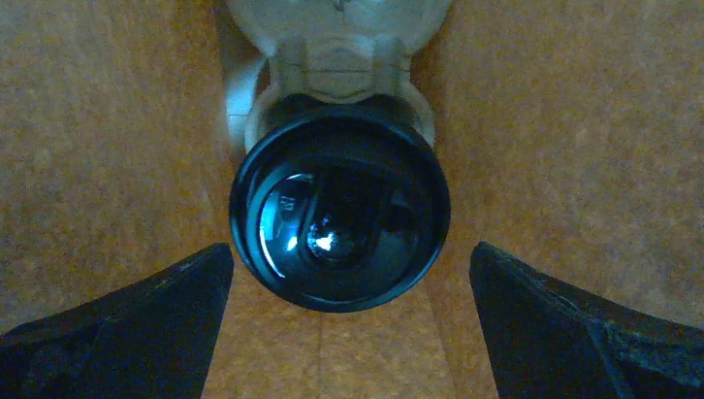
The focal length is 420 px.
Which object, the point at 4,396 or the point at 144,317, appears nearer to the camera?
the point at 4,396

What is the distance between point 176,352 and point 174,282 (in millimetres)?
17

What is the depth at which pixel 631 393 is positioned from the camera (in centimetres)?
6.2

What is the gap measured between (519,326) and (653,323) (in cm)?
3.3

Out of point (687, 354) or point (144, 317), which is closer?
point (687, 354)

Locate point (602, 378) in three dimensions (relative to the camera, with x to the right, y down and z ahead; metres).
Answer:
(0.042, 0.030, 0.070)

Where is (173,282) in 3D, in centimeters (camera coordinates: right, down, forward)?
(-4.4, 2.0, 10.3)

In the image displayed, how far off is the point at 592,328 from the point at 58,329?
0.092 metres

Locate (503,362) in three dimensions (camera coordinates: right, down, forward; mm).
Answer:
(42, 45, 115)

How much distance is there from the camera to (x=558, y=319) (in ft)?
0.276

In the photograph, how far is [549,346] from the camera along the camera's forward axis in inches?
3.47

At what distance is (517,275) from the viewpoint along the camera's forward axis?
10.7cm

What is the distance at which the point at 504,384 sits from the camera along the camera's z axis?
0.375 ft

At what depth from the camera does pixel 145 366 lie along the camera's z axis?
0.088 meters

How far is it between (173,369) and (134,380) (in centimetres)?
1.9

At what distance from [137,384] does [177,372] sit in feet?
0.066

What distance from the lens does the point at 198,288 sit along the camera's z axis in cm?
11.8

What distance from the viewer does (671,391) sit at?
55mm

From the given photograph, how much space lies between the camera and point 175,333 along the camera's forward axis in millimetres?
102

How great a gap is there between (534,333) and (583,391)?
20 millimetres
